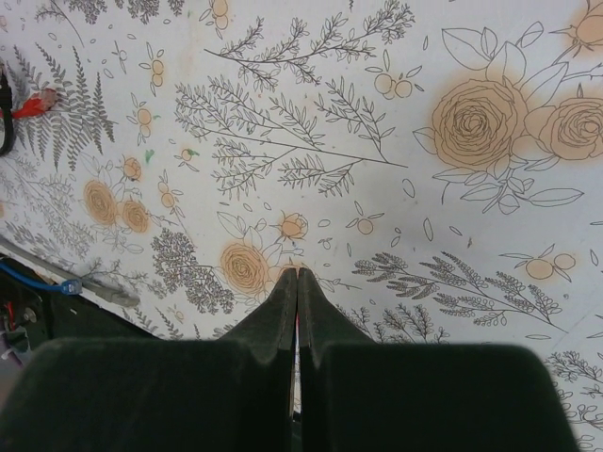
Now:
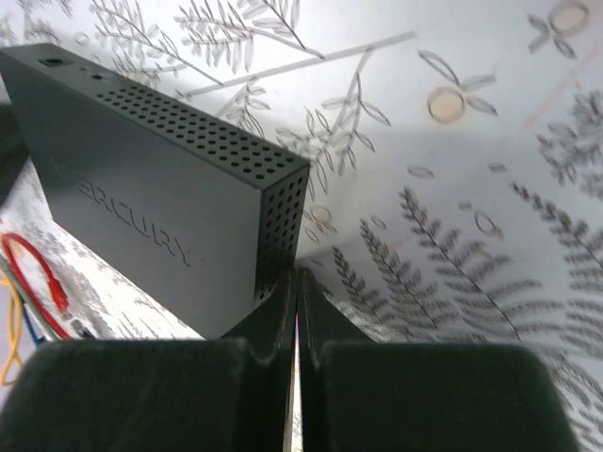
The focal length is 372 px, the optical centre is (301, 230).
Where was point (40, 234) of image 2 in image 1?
out of view
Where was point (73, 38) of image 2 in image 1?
out of view
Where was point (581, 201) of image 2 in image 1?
out of view
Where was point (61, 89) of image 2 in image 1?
out of view
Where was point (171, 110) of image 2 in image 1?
out of view
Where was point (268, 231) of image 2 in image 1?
moved
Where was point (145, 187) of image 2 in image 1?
out of view
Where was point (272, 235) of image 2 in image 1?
moved
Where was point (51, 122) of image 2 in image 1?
out of view
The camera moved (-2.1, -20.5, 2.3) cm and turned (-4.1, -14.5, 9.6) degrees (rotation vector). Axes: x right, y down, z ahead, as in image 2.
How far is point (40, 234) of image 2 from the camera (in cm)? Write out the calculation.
In image 1: out of view, so can't triangulate
Depth by eye ≈ 34.6 cm
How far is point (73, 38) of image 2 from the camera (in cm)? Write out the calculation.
In image 1: out of view, so can't triangulate
Depth by eye ≈ 16.8 cm
